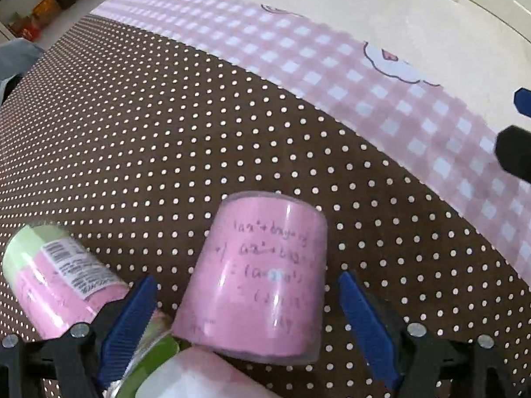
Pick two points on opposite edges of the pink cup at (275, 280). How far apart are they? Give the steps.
Physical size ≈ 5.7 cm
Endpoints: (197, 261), (324, 292)
Size in the image = √((324 - 197)² + (292 - 261)²) = 131 px
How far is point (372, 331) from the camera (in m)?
0.077
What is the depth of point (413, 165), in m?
0.155
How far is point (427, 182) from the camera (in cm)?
14.9
